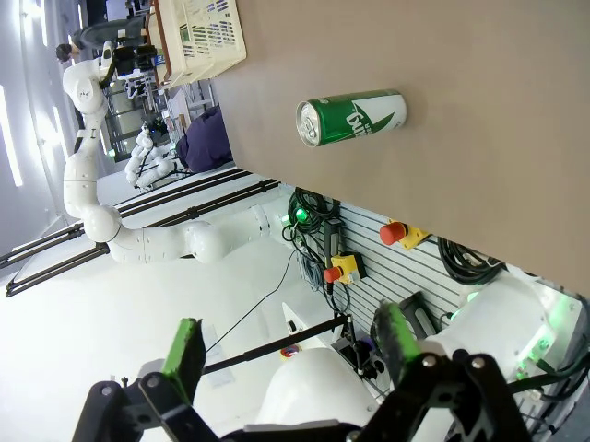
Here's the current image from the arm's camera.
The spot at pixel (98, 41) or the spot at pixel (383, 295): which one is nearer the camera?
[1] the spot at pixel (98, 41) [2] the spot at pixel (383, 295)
2
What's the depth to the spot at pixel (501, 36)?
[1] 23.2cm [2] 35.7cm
1
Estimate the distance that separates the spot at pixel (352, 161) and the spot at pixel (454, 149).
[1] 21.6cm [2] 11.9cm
1
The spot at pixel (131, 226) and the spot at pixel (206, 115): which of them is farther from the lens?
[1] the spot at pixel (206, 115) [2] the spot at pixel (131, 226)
1
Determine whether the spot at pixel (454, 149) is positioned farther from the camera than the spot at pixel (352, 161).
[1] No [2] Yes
1
